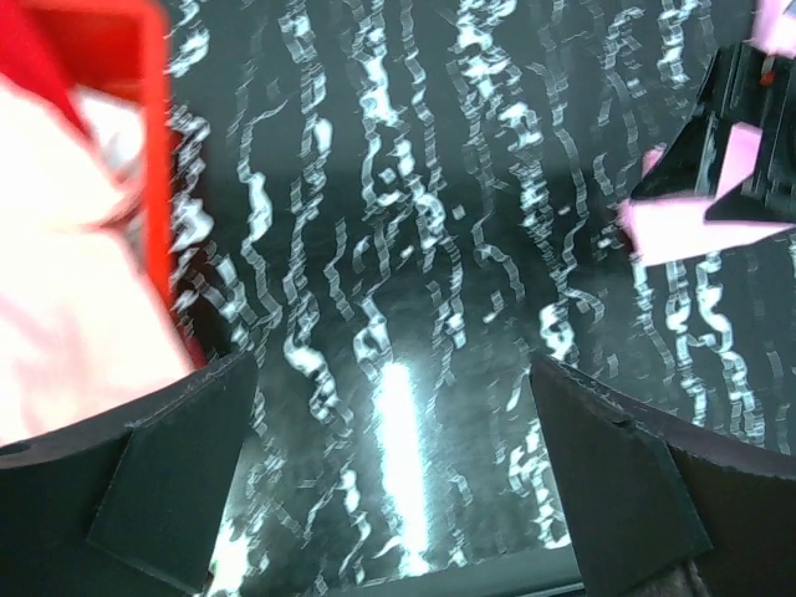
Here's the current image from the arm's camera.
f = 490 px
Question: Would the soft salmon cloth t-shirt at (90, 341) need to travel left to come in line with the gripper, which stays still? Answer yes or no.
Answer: No.

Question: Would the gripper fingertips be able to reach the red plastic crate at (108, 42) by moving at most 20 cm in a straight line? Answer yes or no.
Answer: No.

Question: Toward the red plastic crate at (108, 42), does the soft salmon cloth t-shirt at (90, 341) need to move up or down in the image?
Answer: up

